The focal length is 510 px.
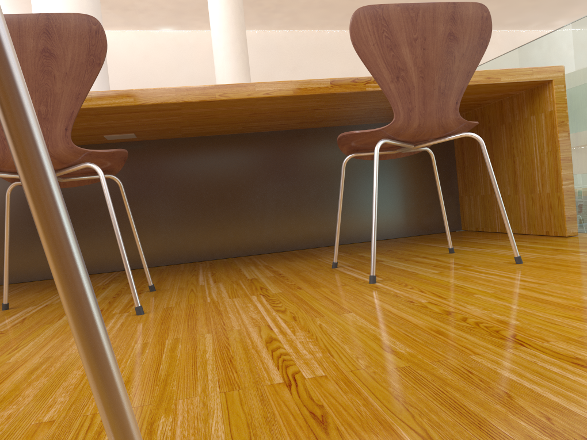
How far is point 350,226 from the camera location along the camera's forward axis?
2417 millimetres

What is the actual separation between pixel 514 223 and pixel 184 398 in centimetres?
183

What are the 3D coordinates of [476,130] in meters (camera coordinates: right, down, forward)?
(0.83, -0.40, 2.30)

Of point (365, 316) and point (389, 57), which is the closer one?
point (365, 316)

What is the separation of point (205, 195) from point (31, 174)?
213cm

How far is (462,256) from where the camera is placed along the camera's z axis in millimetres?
1603

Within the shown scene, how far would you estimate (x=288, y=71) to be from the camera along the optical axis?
798 centimetres

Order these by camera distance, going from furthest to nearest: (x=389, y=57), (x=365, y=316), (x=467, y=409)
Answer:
(x=389, y=57) > (x=365, y=316) > (x=467, y=409)

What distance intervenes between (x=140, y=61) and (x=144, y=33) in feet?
1.36

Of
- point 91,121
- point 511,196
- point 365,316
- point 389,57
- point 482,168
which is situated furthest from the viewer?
point 482,168

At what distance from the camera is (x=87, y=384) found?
699 millimetres

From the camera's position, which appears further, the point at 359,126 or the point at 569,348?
the point at 359,126

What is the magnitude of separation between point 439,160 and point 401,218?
34 cm

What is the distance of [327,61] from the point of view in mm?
8099

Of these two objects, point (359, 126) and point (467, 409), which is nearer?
point (467, 409)

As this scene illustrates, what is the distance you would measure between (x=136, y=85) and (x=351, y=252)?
6.44 m

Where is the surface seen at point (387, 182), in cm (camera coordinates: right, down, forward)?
(45, -18, 245)

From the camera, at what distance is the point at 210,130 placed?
214 cm

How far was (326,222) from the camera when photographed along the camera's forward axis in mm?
2393

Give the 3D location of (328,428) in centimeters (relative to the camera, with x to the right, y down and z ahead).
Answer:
(3, 20, 49)

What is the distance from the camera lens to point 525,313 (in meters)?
0.84

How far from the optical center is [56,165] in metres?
1.20

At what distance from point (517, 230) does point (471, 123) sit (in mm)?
891
